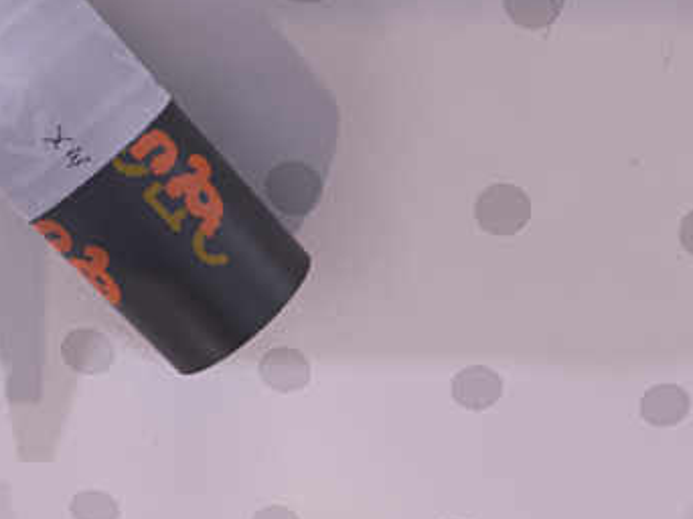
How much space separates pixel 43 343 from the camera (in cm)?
15.1

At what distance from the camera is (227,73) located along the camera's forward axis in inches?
5.29

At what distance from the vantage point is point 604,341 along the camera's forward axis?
0.145 metres

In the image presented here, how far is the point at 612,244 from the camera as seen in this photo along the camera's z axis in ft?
0.458

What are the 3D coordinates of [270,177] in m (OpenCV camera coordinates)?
(-0.009, -0.010, 0.139)

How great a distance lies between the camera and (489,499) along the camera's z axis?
0.157 meters

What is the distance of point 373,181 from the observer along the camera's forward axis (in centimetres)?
13.9

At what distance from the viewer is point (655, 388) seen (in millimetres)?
148

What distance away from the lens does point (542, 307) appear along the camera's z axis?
0.144m

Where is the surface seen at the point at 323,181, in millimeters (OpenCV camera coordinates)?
(-3, -10, 139)
